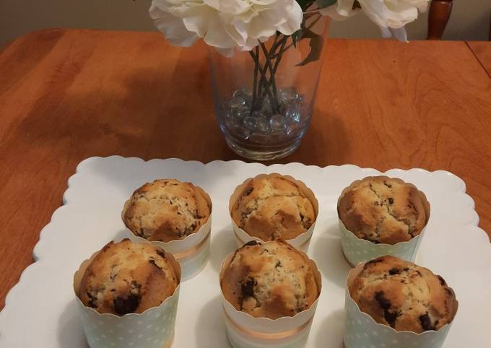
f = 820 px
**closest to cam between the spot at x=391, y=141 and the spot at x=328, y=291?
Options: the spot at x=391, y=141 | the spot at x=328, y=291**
the spot at x=328, y=291

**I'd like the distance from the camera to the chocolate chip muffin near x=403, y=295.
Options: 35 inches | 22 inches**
22 inches

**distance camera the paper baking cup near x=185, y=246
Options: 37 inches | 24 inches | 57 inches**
24 inches

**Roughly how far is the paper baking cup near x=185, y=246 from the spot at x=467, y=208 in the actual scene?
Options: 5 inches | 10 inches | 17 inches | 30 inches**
10 inches

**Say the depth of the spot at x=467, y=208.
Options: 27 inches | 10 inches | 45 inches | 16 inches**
27 inches

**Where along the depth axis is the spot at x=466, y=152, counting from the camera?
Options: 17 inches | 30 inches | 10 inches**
30 inches

